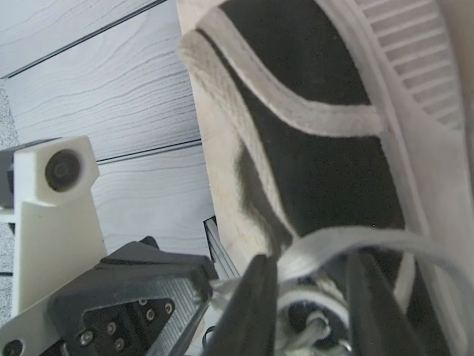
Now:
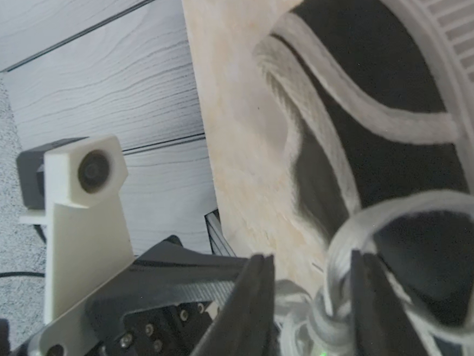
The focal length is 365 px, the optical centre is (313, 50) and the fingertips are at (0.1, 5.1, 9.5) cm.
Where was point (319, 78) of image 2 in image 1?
[237, 71]
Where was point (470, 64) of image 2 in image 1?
[397, 57]
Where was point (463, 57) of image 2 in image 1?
[389, 50]
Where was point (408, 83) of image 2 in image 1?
[329, 76]
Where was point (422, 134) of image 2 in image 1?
[341, 127]
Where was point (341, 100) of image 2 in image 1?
[258, 93]
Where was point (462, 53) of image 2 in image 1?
[388, 45]
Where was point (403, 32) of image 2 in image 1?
[328, 24]
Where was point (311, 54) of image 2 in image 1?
[230, 47]
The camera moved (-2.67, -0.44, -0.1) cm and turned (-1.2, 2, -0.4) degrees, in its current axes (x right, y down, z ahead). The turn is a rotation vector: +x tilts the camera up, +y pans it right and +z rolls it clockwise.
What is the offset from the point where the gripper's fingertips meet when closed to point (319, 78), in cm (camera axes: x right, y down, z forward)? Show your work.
Same point in image 1: (237, 71)
Lens distortion: small
Without the rotation = (237, 71) rotated by (1.2, -2, 0.4) degrees = (224, 63)
Parallax in x = 224 - 319 = -95 px
Pixels from centre = 224 - 313 = -89 px
Depth = (focal length · move right - pixels from centre · move ahead) / parallax = (365 · (-2.67) - (-89) · (-0.1)) / (-95) = (-974.55 - 8.9) / (-95) = -983.45 / (-95) = 10.4 cm
Right of the camera = (x - centre x) · depth / focal length = (319 - 313) · 10.4 / 365 = 0.2 cm
Down from the camera = (y - centre y) · depth / focal length = (78 - 50) · 10.4 / 365 = 0.8 cm
Offset = (right, down, depth) - fingertips = (0.2, 0.8, 10.4) - (0.1, 5.1, 9.5) = (0.1, -4.3, 0.9) cm
Would closing now pinch that exact spot? no
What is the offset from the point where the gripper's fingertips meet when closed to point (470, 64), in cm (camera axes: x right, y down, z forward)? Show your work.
Same point in image 1: (397, 57)
Lens distortion: small
Without the rotation = (397, 57) rotated by (1.2, -2, 0.4) degrees = (384, 50)
Parallax in x = 384 - 470 = -86 px
Pixels from centre = 384 - 313 = 71 px
Depth = (focal length · move right - pixels from centre · move ahead) / parallax = (365 · (-2.67) - 71 · (-0.1)) / (-86) = (-974.55 - (-7.1)) / (-86) = -967.45 / (-86) = 11.2 cm
Right of the camera = (x - centre x) · depth / focal length = (470 - 313) · 11.2 / 365 = 4.8 cm
Down from the camera = (y - centre y) · depth / focal length = (64 - 50) · 11.2 / 365 = 0.4 cm
Offset = (right, down, depth) - fingertips = (4.8, 0.4, 11.2) - (0.1, 5.1, 9.5) = (4.7, -4.7, 1.7) cm
Would closing now pinch that exact spot? no
